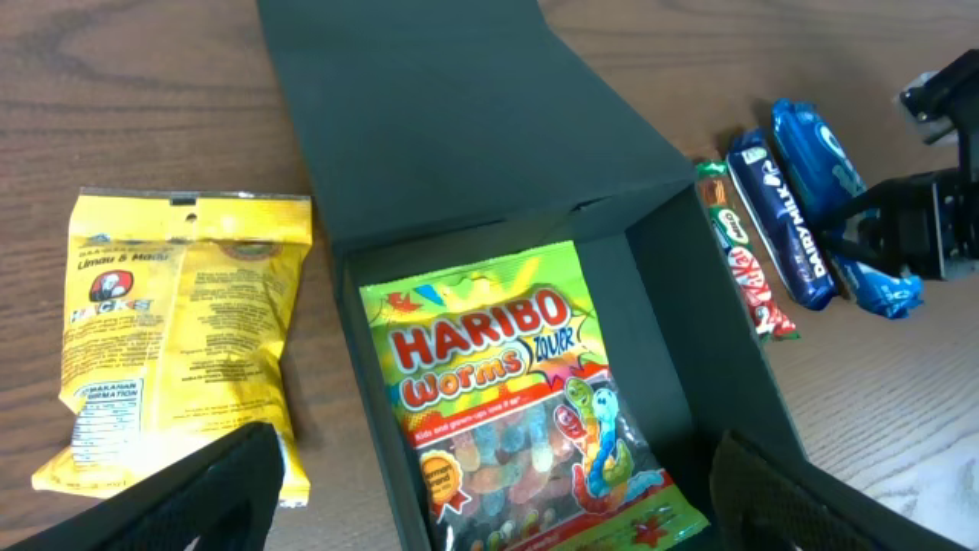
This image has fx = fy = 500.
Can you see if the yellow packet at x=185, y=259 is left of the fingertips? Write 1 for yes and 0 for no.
1
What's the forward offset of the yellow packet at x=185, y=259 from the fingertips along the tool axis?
5.8 in.
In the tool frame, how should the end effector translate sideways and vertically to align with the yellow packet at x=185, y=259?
Left 5.9 in / down 1.0 in.
